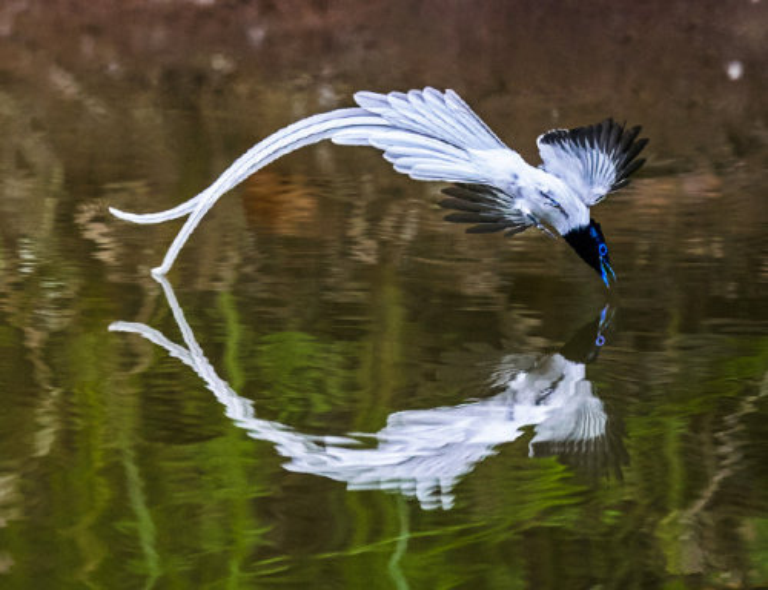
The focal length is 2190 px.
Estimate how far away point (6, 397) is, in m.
1.38
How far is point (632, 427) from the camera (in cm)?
134.0
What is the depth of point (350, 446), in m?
1.31
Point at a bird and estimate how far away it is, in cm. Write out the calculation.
Location: (464, 165)
Endpoints: (114, 211), (630, 174)
Size in the image = √((630 − 114)² + (211 − 174)²) = 517 px
Actual size ≈ 36.0 cm
Depth = focal length × actual size ÷ size in the image = 2190 × 36.0 ÷ 517 = 152.5 cm
